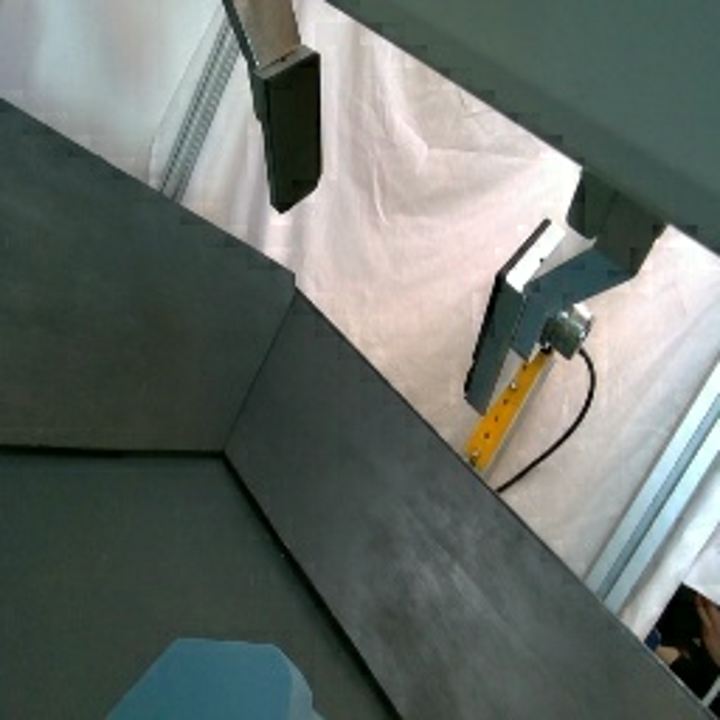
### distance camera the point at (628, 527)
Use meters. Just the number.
0.48

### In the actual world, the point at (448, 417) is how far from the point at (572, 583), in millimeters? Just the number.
219

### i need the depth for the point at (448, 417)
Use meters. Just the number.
0.61

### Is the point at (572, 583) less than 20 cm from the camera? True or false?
false

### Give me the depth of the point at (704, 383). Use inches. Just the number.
19

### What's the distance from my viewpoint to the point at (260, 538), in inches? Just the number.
18

